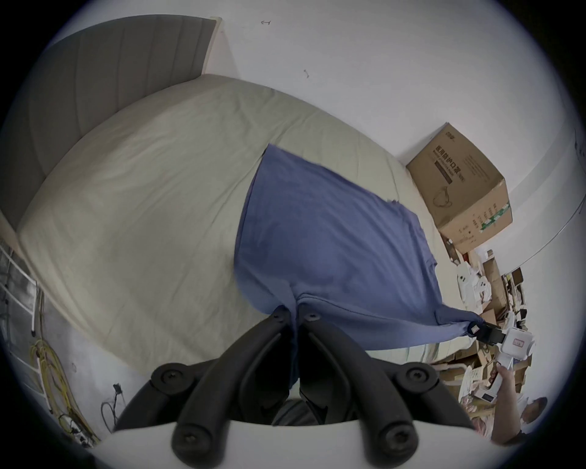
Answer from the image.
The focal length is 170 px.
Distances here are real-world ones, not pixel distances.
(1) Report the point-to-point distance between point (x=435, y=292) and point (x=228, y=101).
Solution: 0.944 m.
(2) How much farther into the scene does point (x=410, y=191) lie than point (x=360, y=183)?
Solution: 0.248 m.
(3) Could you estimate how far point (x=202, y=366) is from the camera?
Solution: 0.053 m.
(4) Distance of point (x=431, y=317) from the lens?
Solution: 0.343 m.
